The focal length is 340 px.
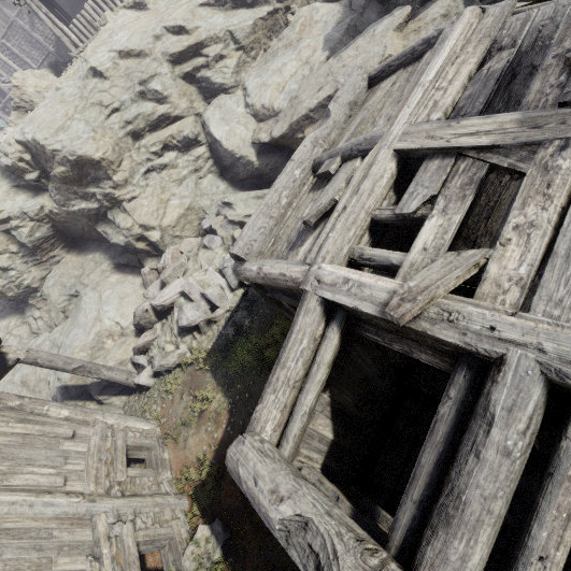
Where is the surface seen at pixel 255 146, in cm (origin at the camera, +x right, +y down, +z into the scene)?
(-99, -466, 1168)

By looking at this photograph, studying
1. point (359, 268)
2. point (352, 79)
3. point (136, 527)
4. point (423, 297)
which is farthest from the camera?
point (136, 527)

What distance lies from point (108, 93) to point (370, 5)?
402 inches

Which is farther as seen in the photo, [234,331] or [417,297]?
[234,331]

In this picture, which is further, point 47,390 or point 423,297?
point 47,390

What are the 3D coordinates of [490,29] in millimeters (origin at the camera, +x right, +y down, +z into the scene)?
(2787, -3461, 4566)

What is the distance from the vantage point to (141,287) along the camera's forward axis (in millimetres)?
13468

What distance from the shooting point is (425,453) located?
2.76m

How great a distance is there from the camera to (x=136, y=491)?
767 cm

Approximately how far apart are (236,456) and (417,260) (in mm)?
2789

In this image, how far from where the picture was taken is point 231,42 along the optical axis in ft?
41.2

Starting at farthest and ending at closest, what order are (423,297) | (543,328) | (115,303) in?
(115,303) > (423,297) > (543,328)

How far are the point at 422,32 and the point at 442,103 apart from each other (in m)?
5.45

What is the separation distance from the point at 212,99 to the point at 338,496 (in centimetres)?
1341

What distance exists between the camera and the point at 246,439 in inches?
150

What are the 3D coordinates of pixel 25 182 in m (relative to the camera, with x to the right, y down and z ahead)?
(-9.73, -3.87, 13.40)

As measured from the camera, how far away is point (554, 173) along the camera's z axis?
2.88 metres

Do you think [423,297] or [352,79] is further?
[352,79]

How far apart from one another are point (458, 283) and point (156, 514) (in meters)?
7.92

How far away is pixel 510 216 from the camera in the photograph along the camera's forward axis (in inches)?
118

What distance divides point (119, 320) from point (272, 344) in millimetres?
6699

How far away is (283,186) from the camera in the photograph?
238 inches

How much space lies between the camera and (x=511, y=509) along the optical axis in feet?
14.1
